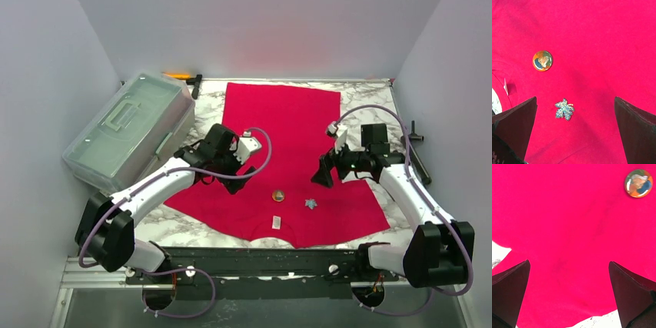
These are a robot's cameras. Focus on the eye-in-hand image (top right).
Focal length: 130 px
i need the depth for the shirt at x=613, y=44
approx. 9.6in
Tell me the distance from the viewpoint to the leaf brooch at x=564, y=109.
approx. 10.4in
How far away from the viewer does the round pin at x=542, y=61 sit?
approx. 11.0in
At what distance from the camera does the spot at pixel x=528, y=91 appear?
approx. 11.5in
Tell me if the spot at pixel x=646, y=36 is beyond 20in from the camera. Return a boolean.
false
